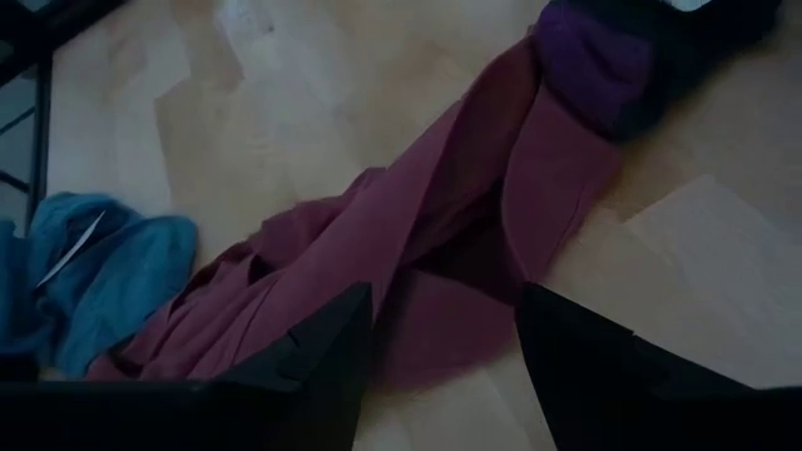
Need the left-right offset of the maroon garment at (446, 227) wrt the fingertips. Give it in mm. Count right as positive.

7

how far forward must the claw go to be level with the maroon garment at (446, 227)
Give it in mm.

63

